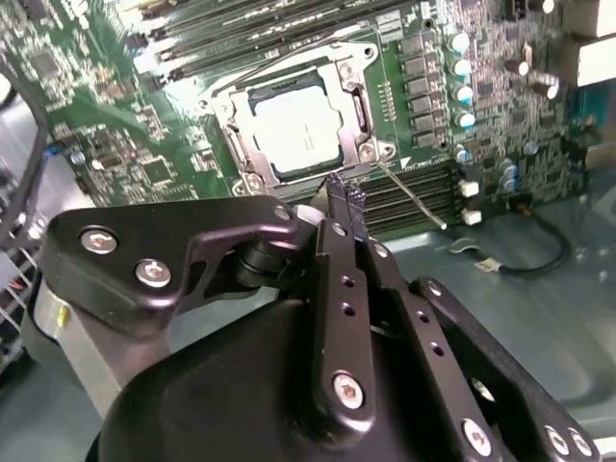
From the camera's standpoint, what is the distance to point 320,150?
0.719 feet

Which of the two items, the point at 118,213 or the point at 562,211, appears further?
the point at 562,211

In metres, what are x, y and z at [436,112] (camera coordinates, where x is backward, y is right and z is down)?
(-0.213, 0.073, -0.065)

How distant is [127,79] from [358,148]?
13.3 centimetres

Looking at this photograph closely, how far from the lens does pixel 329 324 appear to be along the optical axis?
0.075 metres

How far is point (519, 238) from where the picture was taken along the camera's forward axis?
22.4cm

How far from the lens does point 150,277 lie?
70 mm

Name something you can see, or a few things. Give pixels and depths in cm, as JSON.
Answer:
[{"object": "cpu cover", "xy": [358, 104], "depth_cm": 20.8}, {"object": "thin metal locking lever", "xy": [413, 198], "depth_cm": 23.7}]

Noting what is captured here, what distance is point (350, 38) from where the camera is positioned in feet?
0.639

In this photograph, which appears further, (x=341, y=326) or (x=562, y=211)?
(x=562, y=211)

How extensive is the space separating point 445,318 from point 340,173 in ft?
0.462

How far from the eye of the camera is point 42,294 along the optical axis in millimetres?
73

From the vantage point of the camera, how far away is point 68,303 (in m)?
0.070

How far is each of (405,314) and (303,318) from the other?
25 mm

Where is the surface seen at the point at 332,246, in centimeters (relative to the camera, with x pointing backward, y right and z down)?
(-10.7, 0.7, 0.5)

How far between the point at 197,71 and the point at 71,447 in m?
0.206

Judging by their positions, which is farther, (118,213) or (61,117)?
(61,117)

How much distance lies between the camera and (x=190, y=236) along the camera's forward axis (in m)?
0.085
